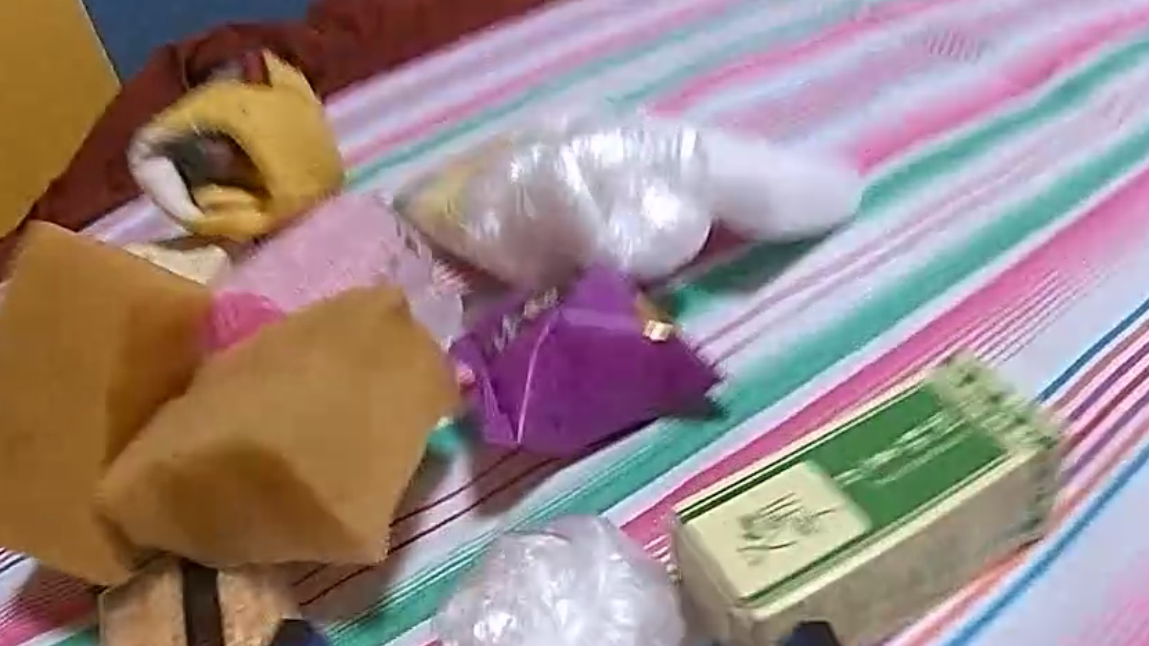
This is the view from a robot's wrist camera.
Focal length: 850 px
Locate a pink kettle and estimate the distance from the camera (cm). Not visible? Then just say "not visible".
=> not visible
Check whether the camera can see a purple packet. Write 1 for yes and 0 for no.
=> 1
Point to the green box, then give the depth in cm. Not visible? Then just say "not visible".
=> (x=861, y=534), 13.6 cm
